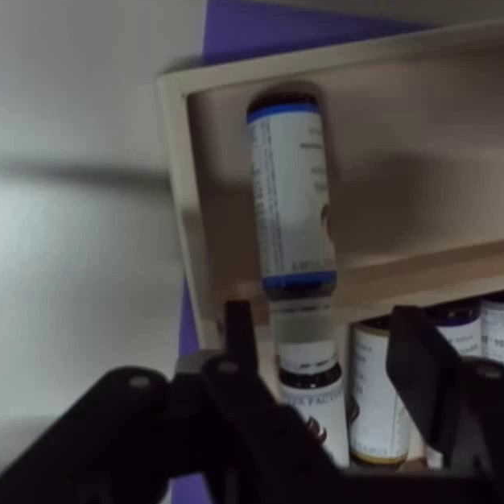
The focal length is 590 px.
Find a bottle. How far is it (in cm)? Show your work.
Pixel: (284, 119)
Endpoints: (282, 92), (300, 297)
Size in the image = √((300 - 282)² + (297 - 92)²) = 206 px
Actual size ≈ 6.9 cm
Distance = focal length · actual size / size in the image = 590 · 6.9 / 206 = 19.8 cm
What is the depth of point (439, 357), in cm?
13.6
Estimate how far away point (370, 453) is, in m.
0.232
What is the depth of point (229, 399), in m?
0.112
